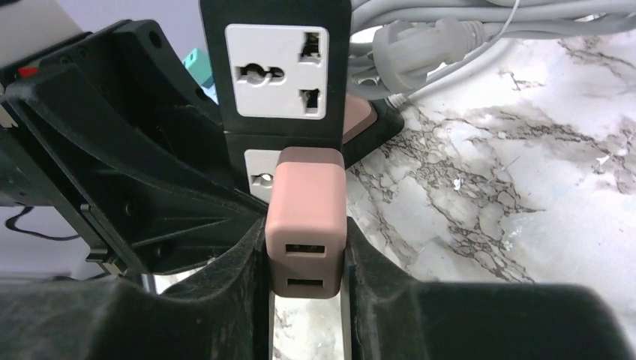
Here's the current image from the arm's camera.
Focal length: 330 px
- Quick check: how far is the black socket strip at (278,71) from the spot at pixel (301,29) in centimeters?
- Roughly 1.8 cm.
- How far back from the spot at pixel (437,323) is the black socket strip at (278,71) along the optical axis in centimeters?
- Roughly 7.6 cm.
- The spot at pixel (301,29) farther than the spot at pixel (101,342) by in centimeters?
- Roughly 6.2 cm.
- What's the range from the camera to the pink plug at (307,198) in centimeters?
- Roughly 11.3 cm.
